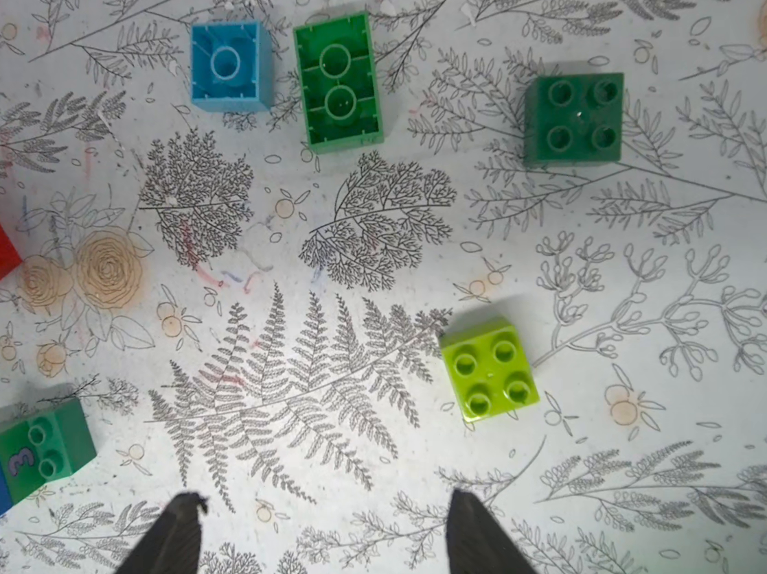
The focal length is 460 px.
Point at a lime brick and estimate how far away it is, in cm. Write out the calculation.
Location: (489, 367)
Endpoints: (451, 382), (526, 357)
Size in pixels = √((526 - 451)² + (382 - 357)²) = 79 px
True size ≈ 3.2 cm
Distance = focal length × true size / size in pixels = 460 × 3.2 / 79 = 18.6 cm
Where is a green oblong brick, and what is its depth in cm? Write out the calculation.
Location: (338, 83)
Endpoints: (302, 88), (376, 78)
Size in pixels = √((376 - 302)² + (88 - 78)²) = 75 px
True size ≈ 3.2 cm
Distance = focal length × true size / size in pixels = 460 × 3.2 / 75 = 19.6 cm
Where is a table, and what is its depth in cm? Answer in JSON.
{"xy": [669, 271], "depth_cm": 19.6}
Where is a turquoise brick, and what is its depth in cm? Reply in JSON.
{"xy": [231, 63], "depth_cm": 20.5}
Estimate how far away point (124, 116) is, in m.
0.233
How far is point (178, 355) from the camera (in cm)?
23.6
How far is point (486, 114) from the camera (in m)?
0.204
